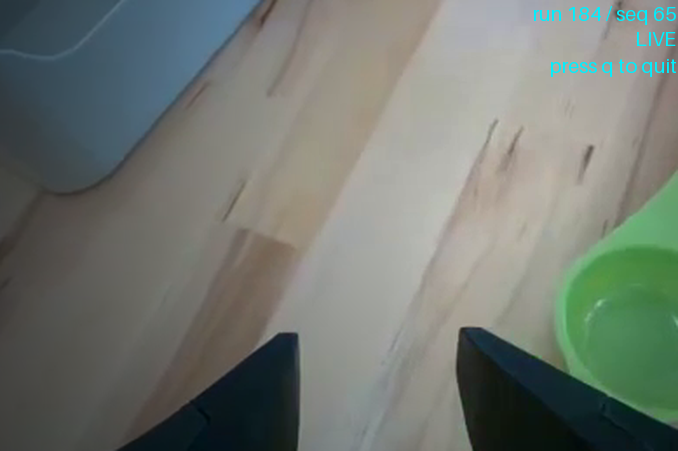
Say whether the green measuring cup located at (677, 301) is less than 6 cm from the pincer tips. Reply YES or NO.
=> NO
